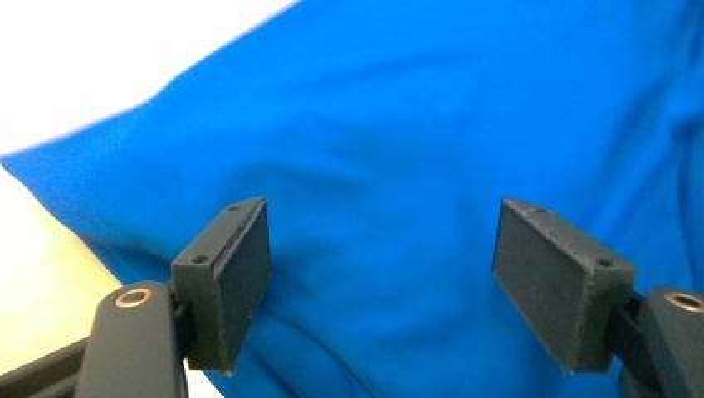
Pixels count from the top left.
The point at (98, 259) sits deeper in the scene than the point at (606, 299), by 44 mm.
As far as I can tell, the blue cloth at (389, 181) is 145 mm from the camera.
The point at (563, 236) lies at roughly 77 mm from the camera.
The Euclidean distance from the blue cloth at (389, 181) to the point at (606, 299) measures 89 mm.
The distance from the camera to the point at (112, 262) is 103 mm.
From where the picture was taken, the point at (598, 314) is about 67 mm away.
